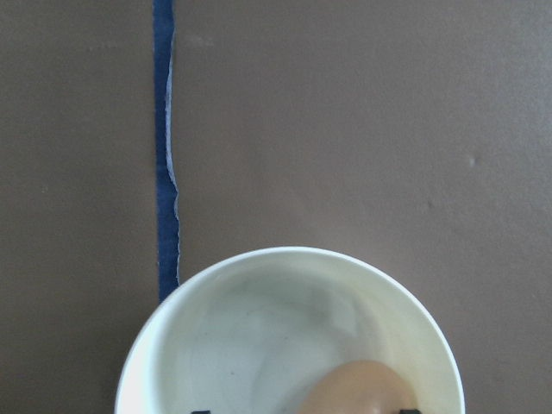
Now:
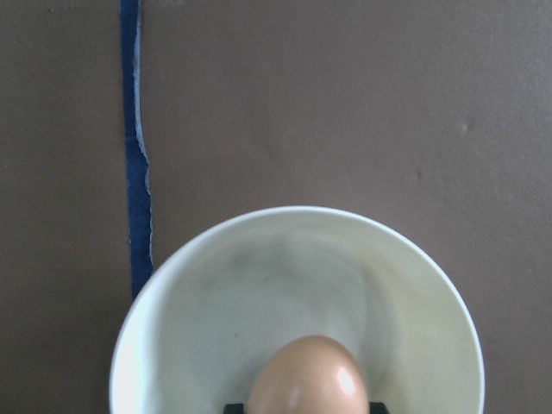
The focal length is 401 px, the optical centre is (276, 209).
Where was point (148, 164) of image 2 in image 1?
[177, 191]
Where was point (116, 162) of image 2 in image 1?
[147, 190]
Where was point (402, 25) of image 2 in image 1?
[413, 67]
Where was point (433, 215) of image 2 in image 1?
[443, 242]
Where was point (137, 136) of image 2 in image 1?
[167, 166]
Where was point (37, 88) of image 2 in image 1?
[75, 120]
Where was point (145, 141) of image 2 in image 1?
[174, 170]
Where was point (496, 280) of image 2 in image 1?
[502, 305]
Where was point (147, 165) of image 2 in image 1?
[175, 192]
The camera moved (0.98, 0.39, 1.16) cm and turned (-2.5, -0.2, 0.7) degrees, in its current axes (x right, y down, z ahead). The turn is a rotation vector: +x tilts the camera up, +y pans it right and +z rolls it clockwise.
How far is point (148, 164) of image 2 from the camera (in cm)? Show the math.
Same point in image 1: (177, 191)
Lens distortion: small
Without the rotation = (177, 191) rotated by (2.5, 0.2, -0.7) degrees = (178, 175)
Disparity in x = 178 - 148 = 30 px
Pixels from centre = 178 - 276 = -98 px
Depth = (focal length * move right - pixels from centre * move ahead) / disparity = (401 * 0.98 - (-98) * 1.16) / 30 = (392.98 - (-113.68)) / 30 = 506.66 / 30 = 16.9 cm
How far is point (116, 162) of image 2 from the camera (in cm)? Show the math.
Same point in image 1: (147, 190)
Lens distortion: small
Without the rotation = (147, 190) rotated by (2.5, 0.2, -0.7) degrees = (148, 174)
Disparity in x = 148 - 116 = 32 px
Pixels from centre = 148 - 276 = -128 px
Depth = (focal length * move right - pixels from centre * move ahead) / disparity = (401 * 0.98 - (-128) * 1.16) / 32 = (392.98 - (-148.48)) / 32 = 541.46 / 32 = 16.9 cm
